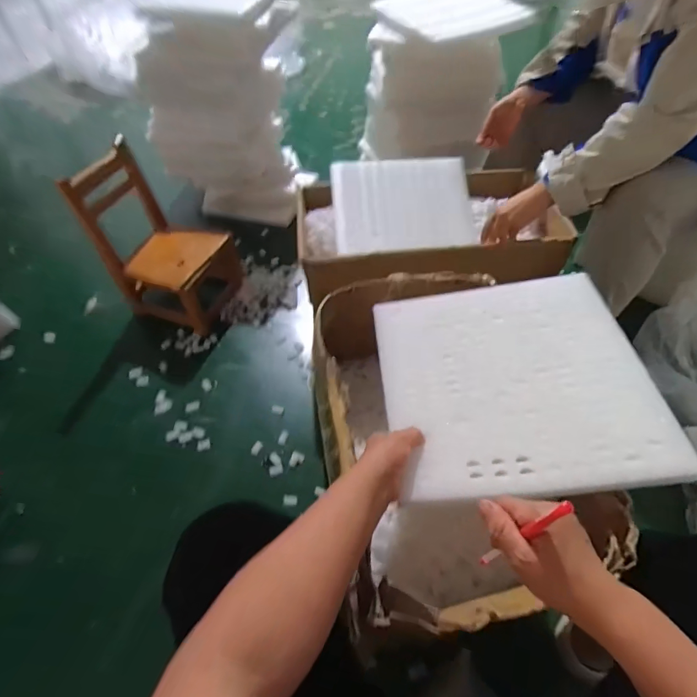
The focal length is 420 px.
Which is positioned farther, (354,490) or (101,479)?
(101,479)

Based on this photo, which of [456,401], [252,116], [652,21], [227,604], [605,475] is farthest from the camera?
[252,116]

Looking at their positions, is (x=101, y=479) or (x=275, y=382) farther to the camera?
(x=275, y=382)

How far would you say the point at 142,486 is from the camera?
0.880 m

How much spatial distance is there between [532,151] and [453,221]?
1.587ft

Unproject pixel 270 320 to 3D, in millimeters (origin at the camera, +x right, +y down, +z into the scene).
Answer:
(-227, -81, 1218)

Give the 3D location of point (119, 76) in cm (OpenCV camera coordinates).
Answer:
(-115.0, -136.6, 209.8)

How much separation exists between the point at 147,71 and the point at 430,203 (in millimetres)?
852

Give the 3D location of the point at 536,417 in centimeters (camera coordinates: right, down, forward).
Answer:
(24.2, 8.8, 53.8)

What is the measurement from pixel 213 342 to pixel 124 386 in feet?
0.799

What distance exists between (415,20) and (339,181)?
0.509 meters

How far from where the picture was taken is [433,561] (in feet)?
1.778

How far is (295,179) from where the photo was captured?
1525mm

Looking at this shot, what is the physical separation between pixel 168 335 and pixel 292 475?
54.0cm

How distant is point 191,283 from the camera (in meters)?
1.080

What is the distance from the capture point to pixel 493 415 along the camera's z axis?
1.791 ft

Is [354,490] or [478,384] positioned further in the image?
[478,384]

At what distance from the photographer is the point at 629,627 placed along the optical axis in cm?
30.7

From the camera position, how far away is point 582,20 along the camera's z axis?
3.119 feet

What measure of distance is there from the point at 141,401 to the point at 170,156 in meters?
0.821

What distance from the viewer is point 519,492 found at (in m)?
0.490

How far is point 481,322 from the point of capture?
632mm

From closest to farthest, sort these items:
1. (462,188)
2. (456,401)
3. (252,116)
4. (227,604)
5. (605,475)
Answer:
(227,604)
(605,475)
(456,401)
(462,188)
(252,116)
